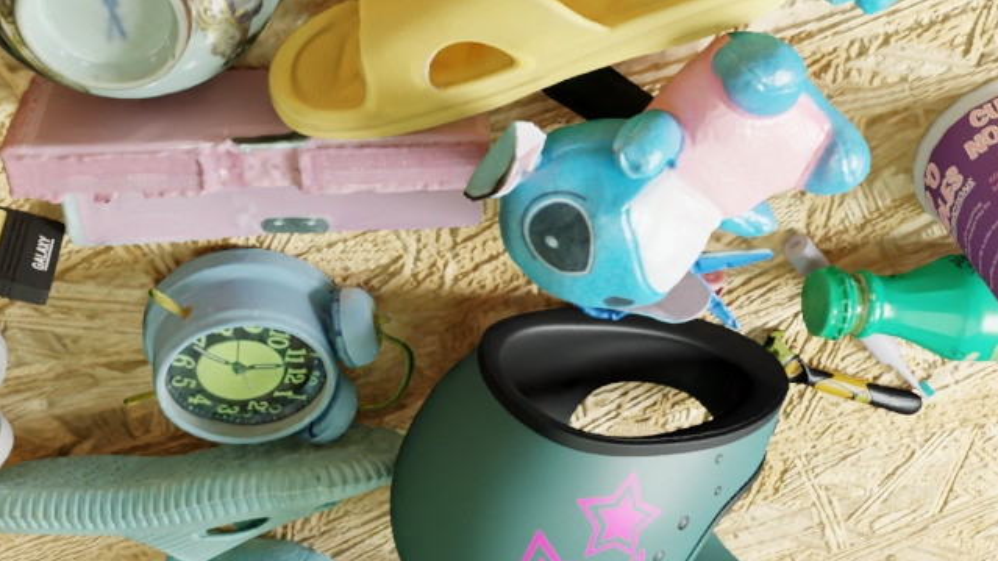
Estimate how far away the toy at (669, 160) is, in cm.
72.9
